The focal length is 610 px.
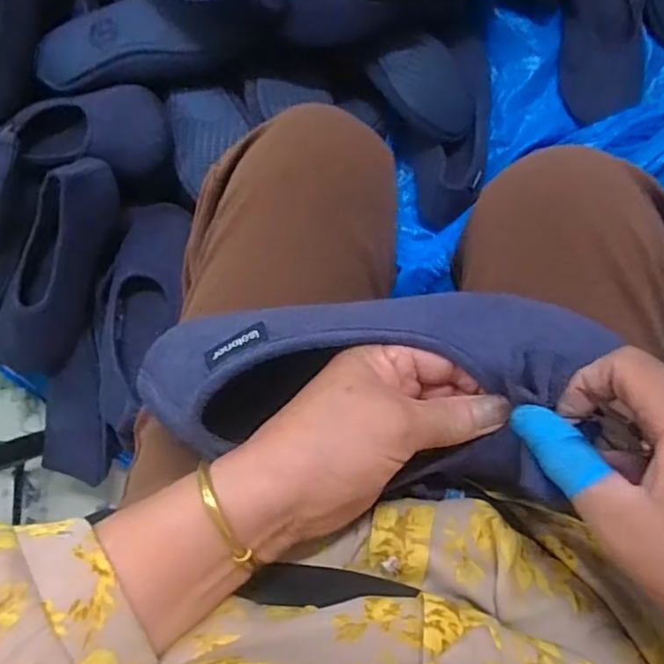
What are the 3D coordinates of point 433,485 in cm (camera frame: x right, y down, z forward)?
(5.5, 8.2, 32.3)

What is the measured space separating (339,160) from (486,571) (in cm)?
24.1

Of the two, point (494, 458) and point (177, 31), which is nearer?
point (494, 458)

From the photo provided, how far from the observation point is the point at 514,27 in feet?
2.521

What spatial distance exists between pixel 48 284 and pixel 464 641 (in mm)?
638

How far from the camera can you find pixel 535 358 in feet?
0.869

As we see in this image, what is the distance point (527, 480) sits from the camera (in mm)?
252

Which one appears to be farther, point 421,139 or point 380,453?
point 421,139

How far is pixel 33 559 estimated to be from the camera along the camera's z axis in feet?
0.814

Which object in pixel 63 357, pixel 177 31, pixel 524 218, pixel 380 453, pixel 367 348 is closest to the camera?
pixel 380 453

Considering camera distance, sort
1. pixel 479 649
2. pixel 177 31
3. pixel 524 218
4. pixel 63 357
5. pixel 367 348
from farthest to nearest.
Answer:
pixel 63 357, pixel 177 31, pixel 524 218, pixel 367 348, pixel 479 649

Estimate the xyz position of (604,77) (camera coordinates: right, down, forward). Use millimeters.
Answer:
(332, -309, 739)

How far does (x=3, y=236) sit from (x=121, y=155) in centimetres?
15.8

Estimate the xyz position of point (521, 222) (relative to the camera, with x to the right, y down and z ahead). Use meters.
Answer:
(0.106, -0.061, 0.340)

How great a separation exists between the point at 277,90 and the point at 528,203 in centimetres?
46.0

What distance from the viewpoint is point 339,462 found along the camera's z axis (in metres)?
0.250

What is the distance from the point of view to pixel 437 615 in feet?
0.708

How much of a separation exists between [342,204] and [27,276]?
19.54 inches

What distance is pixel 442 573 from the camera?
0.283m

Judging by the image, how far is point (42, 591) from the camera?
0.235 metres

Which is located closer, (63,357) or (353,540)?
(353,540)

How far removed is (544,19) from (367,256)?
0.589 m

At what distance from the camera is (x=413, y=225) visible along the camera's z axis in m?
0.794
